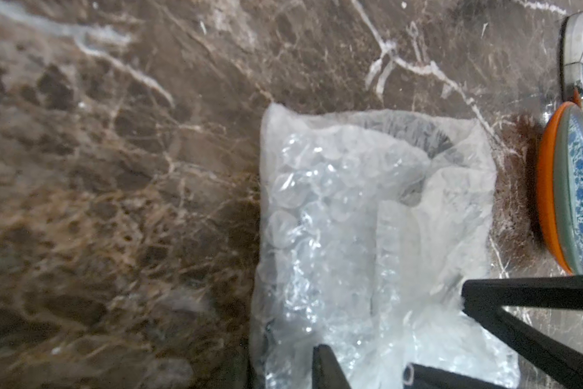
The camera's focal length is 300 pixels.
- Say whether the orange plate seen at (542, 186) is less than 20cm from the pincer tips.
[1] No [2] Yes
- 1
